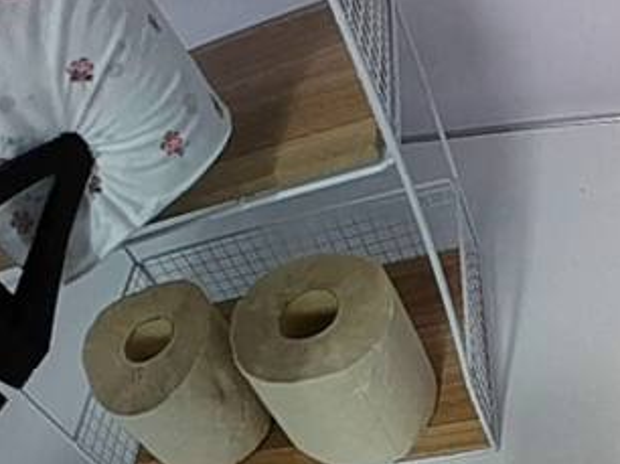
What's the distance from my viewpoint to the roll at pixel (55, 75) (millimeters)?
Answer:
223 millimeters.
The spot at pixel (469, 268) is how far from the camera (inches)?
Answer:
20.6 inches.
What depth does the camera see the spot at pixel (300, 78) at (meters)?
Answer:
0.372 meters.
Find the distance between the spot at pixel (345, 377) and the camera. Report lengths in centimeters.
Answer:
39.5 centimeters.
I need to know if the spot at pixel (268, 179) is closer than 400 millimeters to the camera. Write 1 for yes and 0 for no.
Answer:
1
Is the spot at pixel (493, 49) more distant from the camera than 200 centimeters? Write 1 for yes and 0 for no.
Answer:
0
